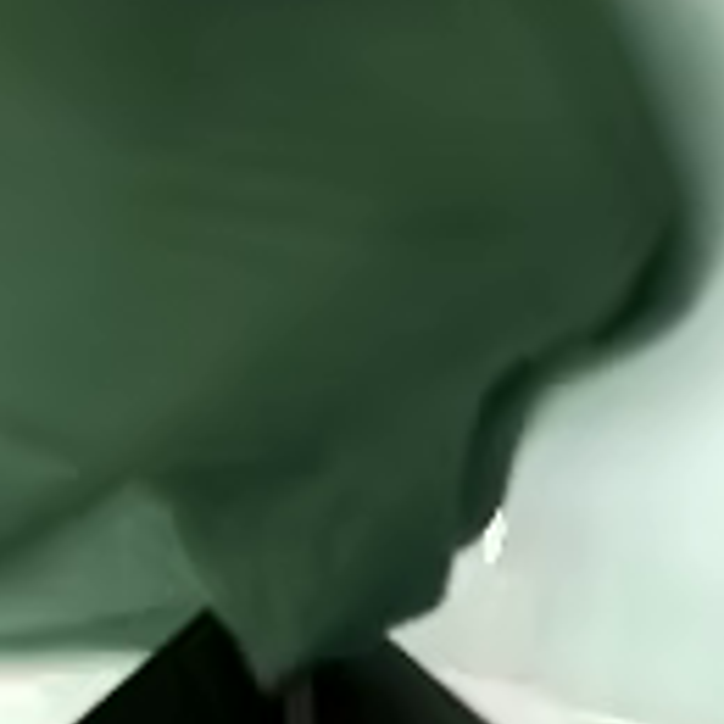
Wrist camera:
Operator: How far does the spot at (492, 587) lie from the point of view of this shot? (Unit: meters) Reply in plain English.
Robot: Relative to the camera, the spot at (492, 587) sits at a depth of 0.201 meters.
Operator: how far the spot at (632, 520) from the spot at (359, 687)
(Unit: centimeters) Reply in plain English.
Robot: As the crow flies, the spot at (632, 520) to the spot at (359, 687) is 5.0 centimeters.
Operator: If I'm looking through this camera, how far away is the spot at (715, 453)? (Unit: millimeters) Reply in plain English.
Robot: In camera coordinates, the spot at (715, 453) has a depth of 164 millimeters.
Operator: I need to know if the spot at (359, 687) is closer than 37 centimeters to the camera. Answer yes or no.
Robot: Yes
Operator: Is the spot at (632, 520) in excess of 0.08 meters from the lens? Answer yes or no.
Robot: Yes
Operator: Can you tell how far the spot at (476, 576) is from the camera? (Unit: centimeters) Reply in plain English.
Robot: The spot at (476, 576) lies at roughly 20.2 centimeters from the camera.
